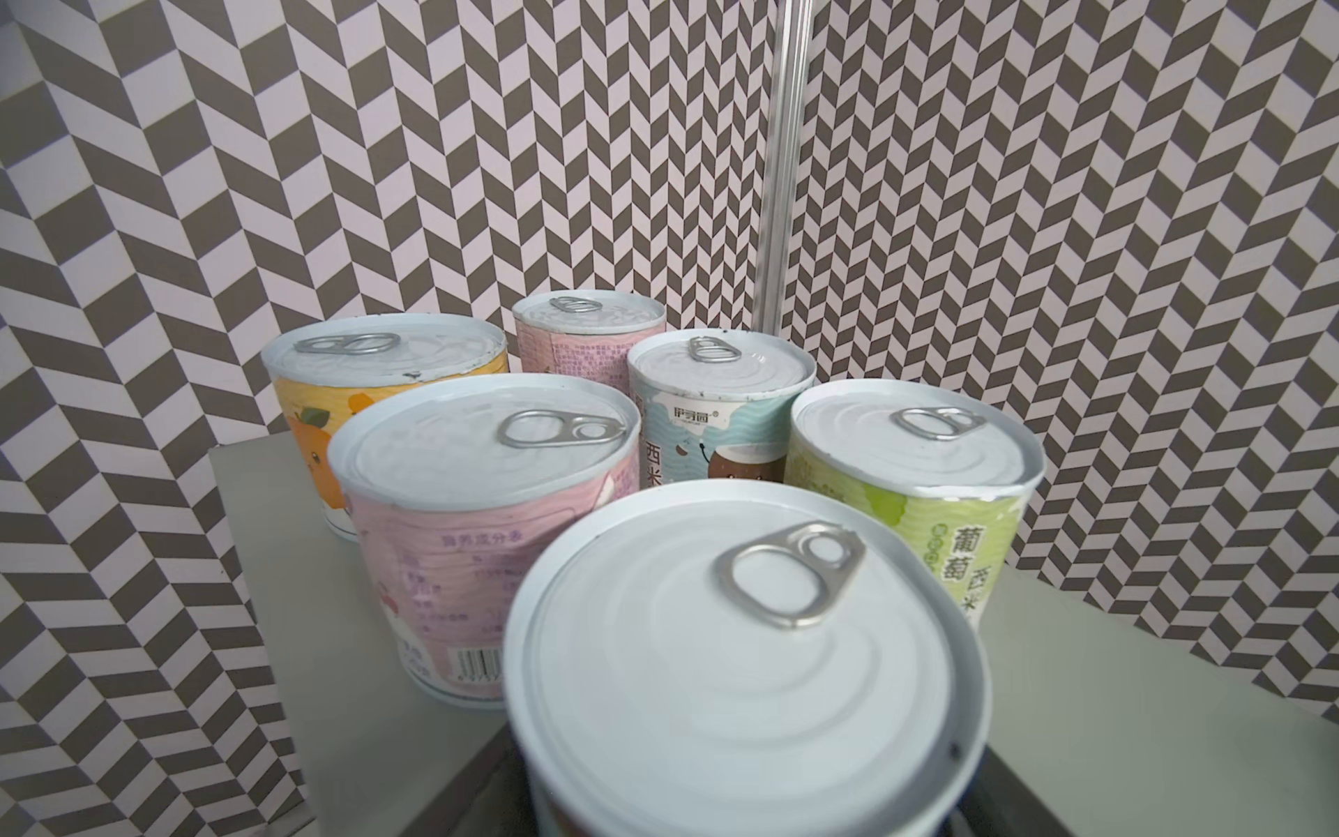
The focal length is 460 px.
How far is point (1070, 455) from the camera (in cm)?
54.0
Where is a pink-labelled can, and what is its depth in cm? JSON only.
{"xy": [471, 466], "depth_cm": 11.2}
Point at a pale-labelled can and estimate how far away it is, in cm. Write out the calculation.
Pixel: (746, 660)
Edge pixels: (503, 658), (984, 658)
Size in pixels = 984 − 503 = 481 px
Physical size ≈ 7.7 cm
Depth = focal length × physical size ÷ size in pixels = 460 × 7.7 ÷ 481 = 7.4 cm
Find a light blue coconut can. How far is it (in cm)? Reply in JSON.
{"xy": [718, 381], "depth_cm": 17.4}
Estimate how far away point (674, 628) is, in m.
0.078
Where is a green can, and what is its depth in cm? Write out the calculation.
Pixel: (918, 455)
Edge pixels: (816, 386), (1013, 536)
Size in pixels = √((1013 − 816)² + (536 − 386)²) = 248 px
Physical size ≈ 7.5 cm
Depth = focal length × physical size ÷ size in pixels = 460 × 7.5 ÷ 248 = 13.9 cm
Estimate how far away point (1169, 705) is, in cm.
14.5
